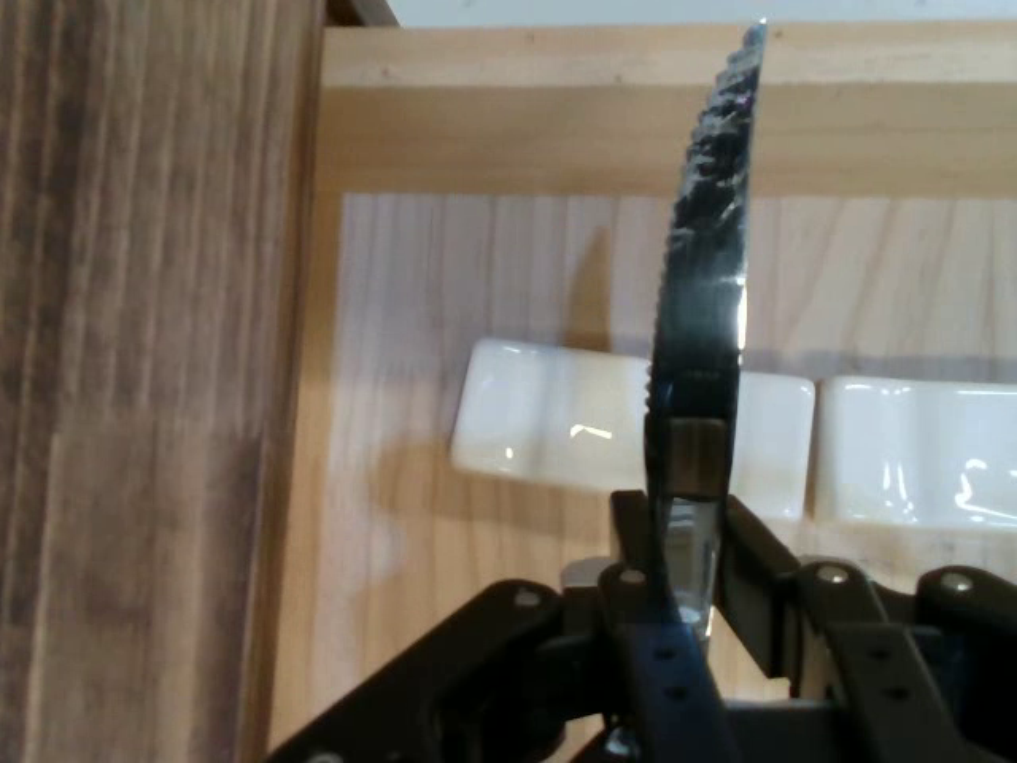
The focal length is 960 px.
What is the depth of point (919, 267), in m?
0.29
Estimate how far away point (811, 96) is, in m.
0.23
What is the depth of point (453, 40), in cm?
23.1
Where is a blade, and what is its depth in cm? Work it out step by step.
Location: (701, 310)
Opposite edges: (658, 319), (744, 327)
Size in the image = sqrt((744 - 658)**2 + (327 - 319)**2) = 86 px
Physical size ~ 1.3 cm
Depth = focal length * physical size / size in the image = 960 * 1.3 / 86 = 14.5 cm
